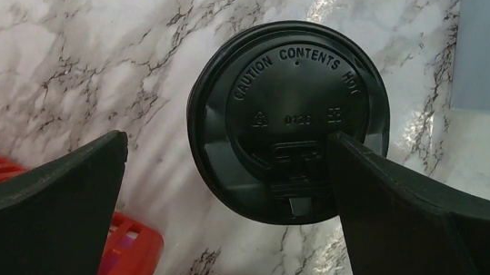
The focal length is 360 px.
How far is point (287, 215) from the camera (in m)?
0.150
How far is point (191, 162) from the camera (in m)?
0.272
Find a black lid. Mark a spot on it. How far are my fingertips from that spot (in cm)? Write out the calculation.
Where the fingertips would meet: at (225, 139), depth ≈ 14.9 cm
Black lid: at (287, 84), depth ≈ 14.5 cm
Forward = object depth - fingertip depth = 14.5 - 14.9 = -0.4 cm
Right of the fingertips ≈ 2.6 cm
Down from the fingertips ≈ -2.3 cm
Straight-line distance = sqrt(forward^2 + right^2 + down^2) = sqrt((-0.4)^2 + 2.6^2 + (-2.3)^2) = 3.5 cm
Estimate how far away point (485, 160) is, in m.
0.256
